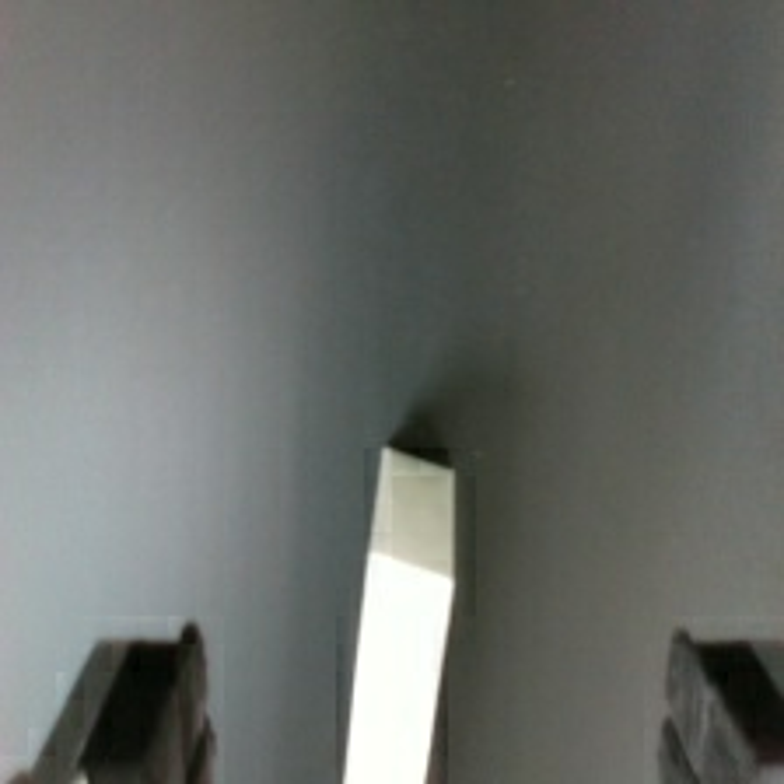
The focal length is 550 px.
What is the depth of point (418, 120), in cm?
13.7
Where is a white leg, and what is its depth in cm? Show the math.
Position in the image: (411, 614)
Edges: (360, 615), (447, 624)
Span in the image = √((447 − 360)² + (624 − 615)²) = 87 px
Real span ≈ 2.1 cm
Depth = focal length × real span ÷ span in the image = 550 × 2.1 ÷ 87 = 13.3 cm
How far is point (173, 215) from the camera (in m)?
0.149
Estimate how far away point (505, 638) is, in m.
0.171
